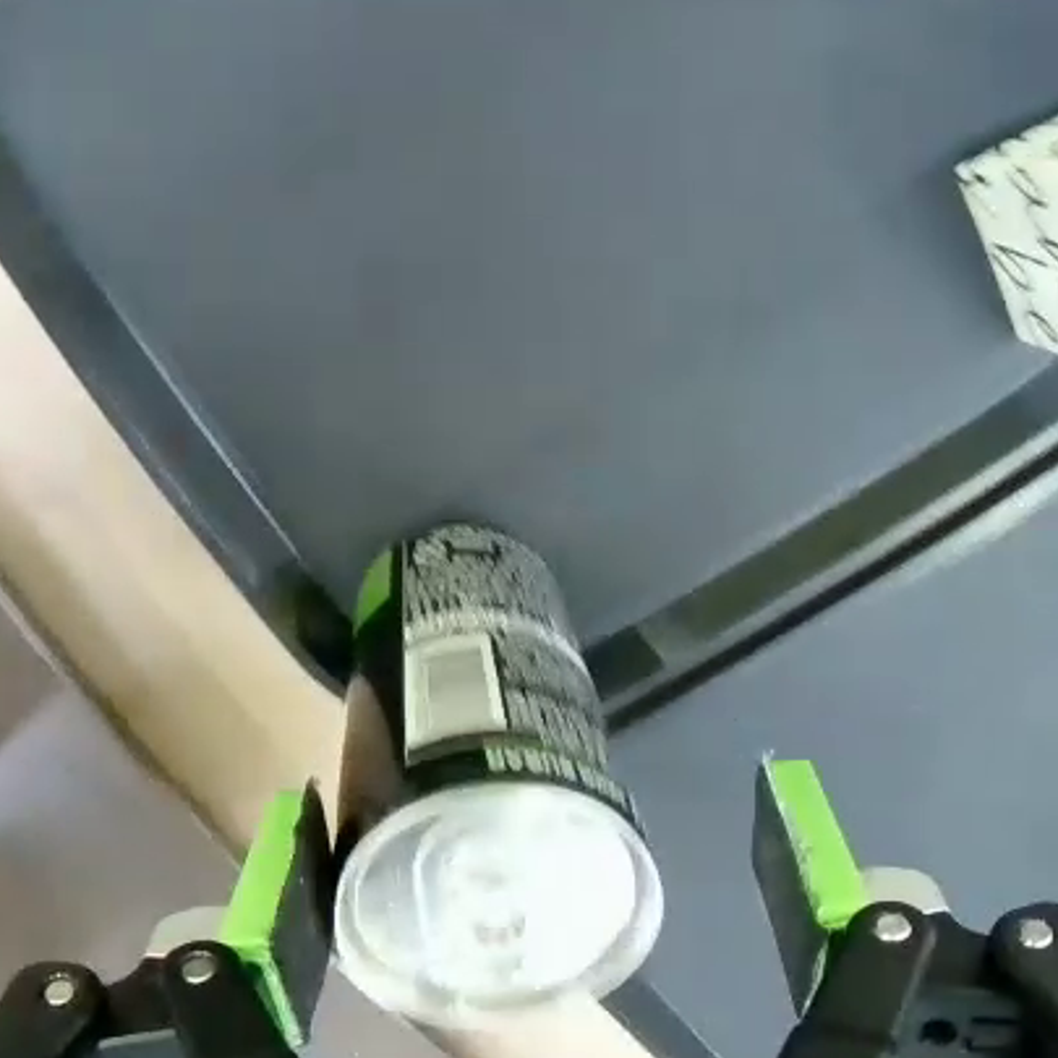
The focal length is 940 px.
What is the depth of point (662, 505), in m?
0.239
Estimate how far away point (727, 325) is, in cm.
22.1
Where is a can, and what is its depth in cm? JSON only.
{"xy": [500, 876], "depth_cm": 13.1}
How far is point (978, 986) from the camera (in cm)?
8.8
